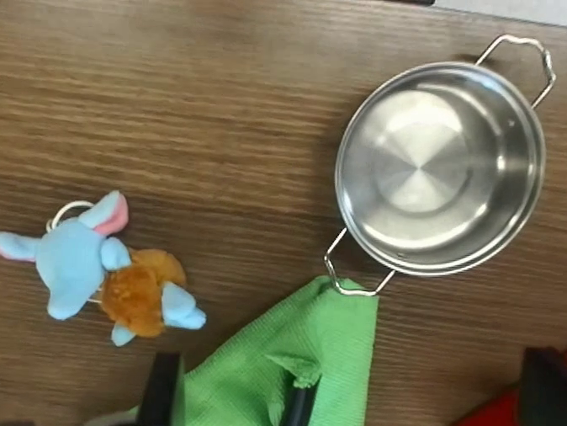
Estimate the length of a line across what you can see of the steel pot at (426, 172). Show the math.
Actual span ≈ 10.0 cm
Edge pixels: (416, 66), (485, 260)
Apparent span = √((485 − 416)² + (260 − 66)²) = 206 px
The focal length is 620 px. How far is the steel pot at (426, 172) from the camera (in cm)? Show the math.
Depth = focal length × actual span / apparent span = 620 × 10.0 / 206 = 30.1 cm
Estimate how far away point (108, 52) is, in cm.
30.2
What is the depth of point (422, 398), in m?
0.36
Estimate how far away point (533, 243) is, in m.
0.34
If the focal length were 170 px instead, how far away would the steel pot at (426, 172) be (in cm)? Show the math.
Depth = focal length × actual span / apparent span = 170 × 10.0 / 206 = 8.3 cm
